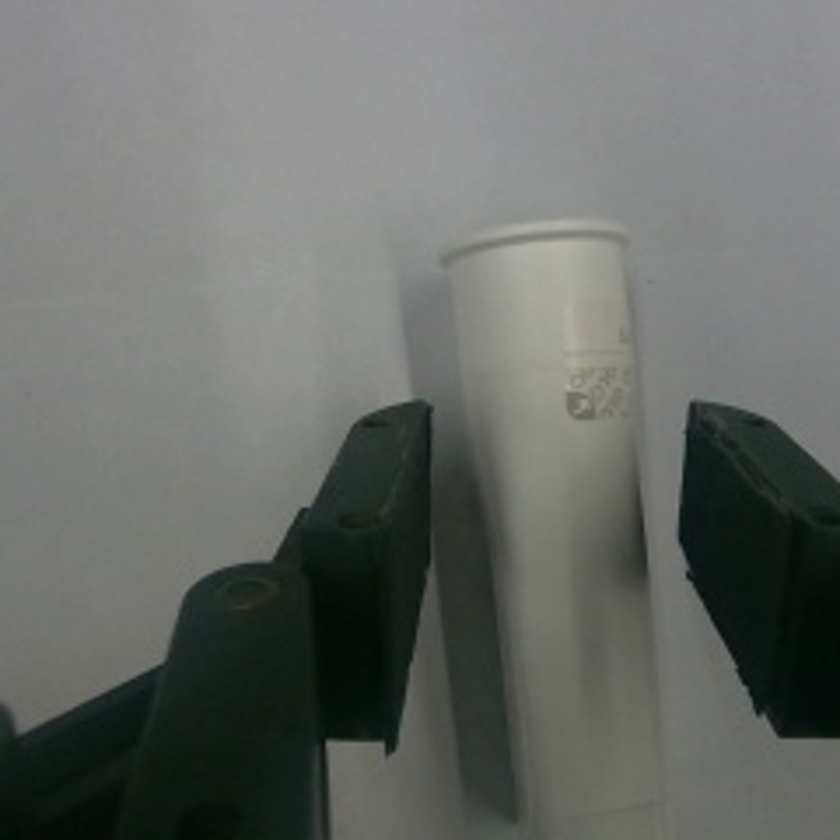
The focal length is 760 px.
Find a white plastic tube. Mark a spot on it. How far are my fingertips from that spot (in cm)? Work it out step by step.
Where the fingertips would meet: pixel (552, 462), depth ≈ 11.2 cm
White plastic tube: pixel (537, 271), depth ≈ 9.5 cm
Ahead = object depth − fingertip depth = 9.5 − 11.2 = -1.7 cm
Right of the fingertips ≈ -0.3 cm
Down from the fingertips ≈ -2.5 cm
Total distance = √(ahead² + right² + down²) = √((-1.7)² + (-0.3)² + (-2.5)²) = 3.0 cm
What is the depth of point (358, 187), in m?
0.12
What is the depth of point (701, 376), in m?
0.12
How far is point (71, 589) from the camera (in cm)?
11.2
